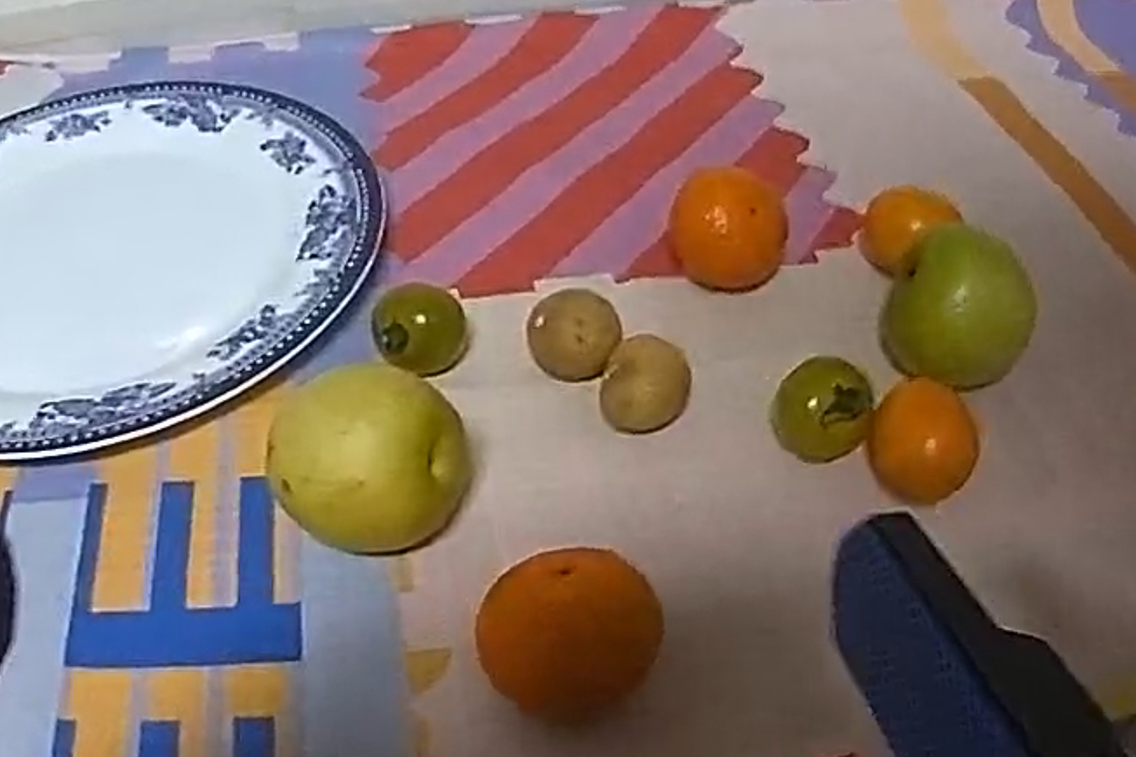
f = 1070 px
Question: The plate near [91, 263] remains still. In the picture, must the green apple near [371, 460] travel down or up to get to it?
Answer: up

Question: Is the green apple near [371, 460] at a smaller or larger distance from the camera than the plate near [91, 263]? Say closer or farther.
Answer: closer

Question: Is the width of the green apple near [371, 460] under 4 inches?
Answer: yes

